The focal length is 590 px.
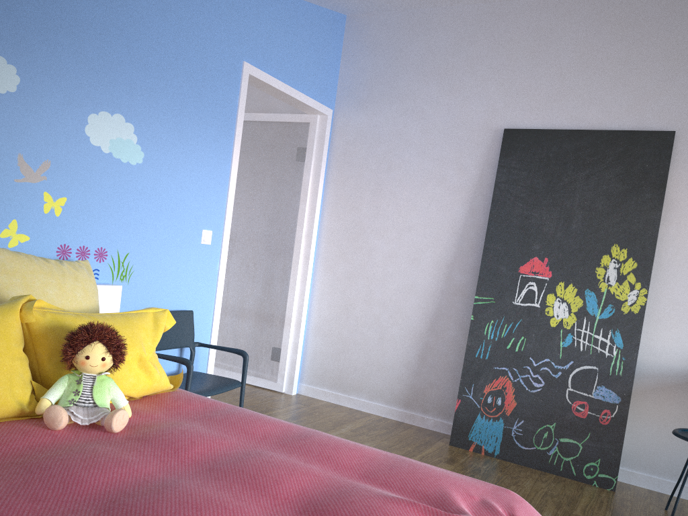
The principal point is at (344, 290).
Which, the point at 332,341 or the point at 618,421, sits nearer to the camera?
the point at 618,421

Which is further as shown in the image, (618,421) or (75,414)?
(618,421)

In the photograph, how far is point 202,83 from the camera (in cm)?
321

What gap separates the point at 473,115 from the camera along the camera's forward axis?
3892 millimetres

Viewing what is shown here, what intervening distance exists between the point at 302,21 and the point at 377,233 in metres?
1.49

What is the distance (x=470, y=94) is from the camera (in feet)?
12.8

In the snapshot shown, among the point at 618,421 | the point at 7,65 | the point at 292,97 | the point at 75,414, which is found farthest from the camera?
the point at 292,97

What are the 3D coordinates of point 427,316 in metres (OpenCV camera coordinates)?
(0.57, 0.18, 4.03)

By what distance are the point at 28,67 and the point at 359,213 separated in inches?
93.6

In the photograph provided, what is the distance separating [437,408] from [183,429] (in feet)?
7.93

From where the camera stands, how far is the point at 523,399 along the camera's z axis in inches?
139

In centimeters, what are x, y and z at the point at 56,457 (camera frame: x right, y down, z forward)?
(-75, 43, 154)

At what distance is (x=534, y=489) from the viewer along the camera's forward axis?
3128 millimetres

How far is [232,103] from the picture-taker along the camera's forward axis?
11.2 feet

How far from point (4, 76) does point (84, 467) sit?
164 centimetres

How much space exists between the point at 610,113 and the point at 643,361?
1460mm

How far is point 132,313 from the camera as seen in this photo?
2.29m

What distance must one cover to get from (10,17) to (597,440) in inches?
136

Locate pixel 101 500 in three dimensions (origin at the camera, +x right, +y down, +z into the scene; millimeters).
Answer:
(-557, 483, 1368)

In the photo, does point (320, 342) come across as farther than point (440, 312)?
Yes

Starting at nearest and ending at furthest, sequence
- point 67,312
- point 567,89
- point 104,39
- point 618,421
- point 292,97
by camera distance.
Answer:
point 67,312 < point 104,39 < point 618,421 < point 567,89 < point 292,97

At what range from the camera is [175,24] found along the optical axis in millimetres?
2984

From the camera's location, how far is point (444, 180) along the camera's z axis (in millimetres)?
3982
